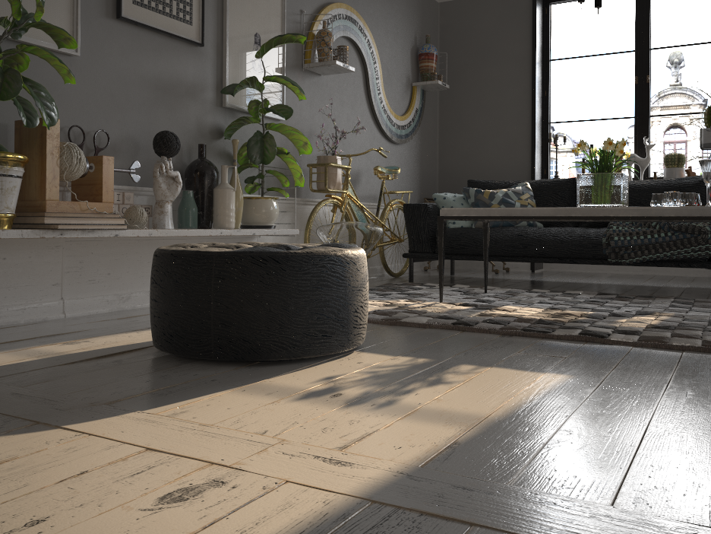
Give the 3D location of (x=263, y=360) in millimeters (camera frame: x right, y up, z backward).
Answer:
(-269, -271, -1991)

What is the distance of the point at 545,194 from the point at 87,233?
3365 millimetres

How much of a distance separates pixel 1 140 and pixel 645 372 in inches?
99.6

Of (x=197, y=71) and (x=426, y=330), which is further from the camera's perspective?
(x=197, y=71)

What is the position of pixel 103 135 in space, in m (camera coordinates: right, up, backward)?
(-1.18, 0.62, -3.14)

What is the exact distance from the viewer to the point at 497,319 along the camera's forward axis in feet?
9.37

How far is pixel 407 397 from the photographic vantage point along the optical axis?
1648 mm

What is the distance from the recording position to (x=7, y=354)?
217cm

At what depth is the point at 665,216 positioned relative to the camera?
114 inches

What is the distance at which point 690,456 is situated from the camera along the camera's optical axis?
1.24m

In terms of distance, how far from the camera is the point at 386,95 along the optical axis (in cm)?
559

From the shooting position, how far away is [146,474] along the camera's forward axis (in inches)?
45.1

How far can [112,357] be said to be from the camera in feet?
7.00

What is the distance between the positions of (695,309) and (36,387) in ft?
9.76

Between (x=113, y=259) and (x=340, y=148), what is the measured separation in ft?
7.25

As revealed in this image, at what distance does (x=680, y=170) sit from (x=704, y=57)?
31.9 metres

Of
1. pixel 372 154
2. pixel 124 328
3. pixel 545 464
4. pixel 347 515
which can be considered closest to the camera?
pixel 347 515

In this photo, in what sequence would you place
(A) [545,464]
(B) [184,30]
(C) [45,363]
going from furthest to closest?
1. (B) [184,30]
2. (C) [45,363]
3. (A) [545,464]

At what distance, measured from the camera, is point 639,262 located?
4134 millimetres

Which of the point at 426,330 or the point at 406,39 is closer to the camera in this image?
the point at 426,330

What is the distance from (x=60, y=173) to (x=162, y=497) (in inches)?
78.9

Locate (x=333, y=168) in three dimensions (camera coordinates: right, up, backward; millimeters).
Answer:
(-144, 656, -4450)
